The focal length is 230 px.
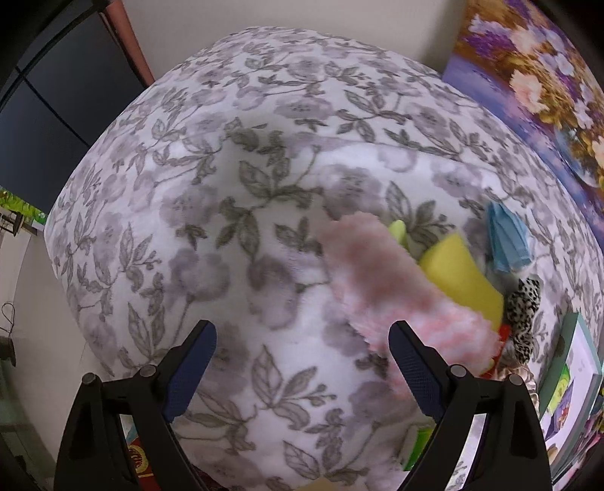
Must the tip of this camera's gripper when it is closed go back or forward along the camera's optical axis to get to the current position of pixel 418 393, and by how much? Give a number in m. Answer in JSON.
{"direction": "back", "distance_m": 0.057}

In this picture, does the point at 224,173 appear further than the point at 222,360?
Yes

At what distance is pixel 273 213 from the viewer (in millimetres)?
212

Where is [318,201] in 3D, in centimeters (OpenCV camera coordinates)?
(1.6, -5.5, 21.3)

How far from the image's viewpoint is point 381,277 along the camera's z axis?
136 millimetres

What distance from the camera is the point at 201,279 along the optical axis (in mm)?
200

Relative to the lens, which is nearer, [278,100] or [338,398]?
[338,398]

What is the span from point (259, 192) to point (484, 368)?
9.49 inches

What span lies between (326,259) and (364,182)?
0.331ft

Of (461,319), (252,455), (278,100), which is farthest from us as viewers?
(278,100)

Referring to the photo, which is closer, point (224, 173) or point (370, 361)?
point (370, 361)

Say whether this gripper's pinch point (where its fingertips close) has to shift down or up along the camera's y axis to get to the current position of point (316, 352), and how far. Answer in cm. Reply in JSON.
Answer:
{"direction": "down", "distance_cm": 4.2}

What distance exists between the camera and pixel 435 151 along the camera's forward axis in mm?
225

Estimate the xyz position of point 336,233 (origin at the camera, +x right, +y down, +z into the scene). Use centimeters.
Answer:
(2.6, -1.9, 16.4)

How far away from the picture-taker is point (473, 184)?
21.1 cm

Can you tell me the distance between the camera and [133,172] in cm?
24.3

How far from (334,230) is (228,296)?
10.6cm

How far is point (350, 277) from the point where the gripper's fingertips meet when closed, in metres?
0.05

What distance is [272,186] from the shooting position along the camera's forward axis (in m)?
0.22

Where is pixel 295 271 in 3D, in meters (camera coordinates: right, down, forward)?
(-0.005, 0.010, 0.197)

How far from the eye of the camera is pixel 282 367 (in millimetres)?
178

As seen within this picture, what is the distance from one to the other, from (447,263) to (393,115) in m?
0.21

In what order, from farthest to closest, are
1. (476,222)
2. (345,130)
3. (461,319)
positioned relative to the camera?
1. (345,130)
2. (476,222)
3. (461,319)

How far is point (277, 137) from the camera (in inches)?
8.68

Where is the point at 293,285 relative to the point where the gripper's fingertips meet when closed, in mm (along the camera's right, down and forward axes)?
(-6, -13, 64)

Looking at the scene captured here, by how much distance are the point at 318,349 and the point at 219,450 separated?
145 millimetres
